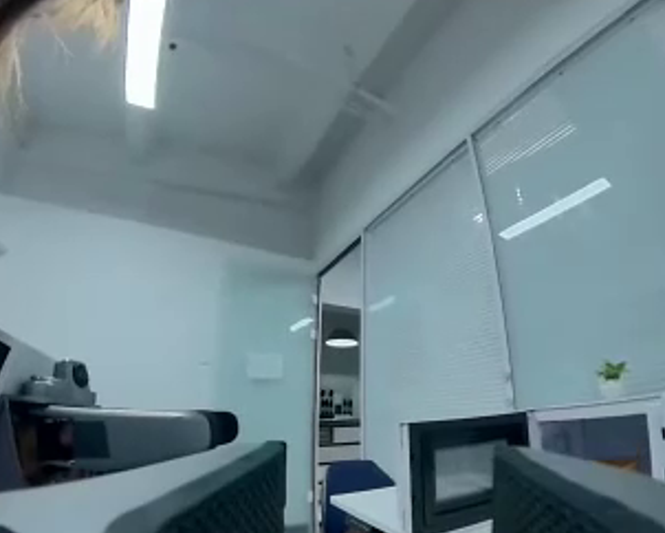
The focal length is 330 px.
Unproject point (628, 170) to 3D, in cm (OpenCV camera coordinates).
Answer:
(92.1, -32.0, 79.5)

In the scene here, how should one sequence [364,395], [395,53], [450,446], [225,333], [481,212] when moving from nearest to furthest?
[450,446]
[481,212]
[364,395]
[395,53]
[225,333]

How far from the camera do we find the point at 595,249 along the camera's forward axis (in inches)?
34.27

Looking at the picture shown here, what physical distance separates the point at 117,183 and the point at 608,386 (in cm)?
355.4

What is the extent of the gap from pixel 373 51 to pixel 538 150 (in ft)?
5.08

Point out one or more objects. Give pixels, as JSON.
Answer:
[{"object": "microwave", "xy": [580, 461]}]

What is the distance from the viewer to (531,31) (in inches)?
49.47

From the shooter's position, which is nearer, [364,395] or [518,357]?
[518,357]

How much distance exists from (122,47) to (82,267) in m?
1.72

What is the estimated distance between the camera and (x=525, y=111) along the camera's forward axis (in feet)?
4.09

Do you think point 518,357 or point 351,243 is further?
point 351,243

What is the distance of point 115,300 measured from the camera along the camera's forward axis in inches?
96.09

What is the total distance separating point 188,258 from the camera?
2797mm

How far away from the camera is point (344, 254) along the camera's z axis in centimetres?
269.4

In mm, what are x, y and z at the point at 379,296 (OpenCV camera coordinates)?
(292, 184, 2039)

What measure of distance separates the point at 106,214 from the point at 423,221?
262.5 centimetres

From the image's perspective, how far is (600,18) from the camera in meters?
0.91

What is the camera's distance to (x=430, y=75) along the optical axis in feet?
6.60
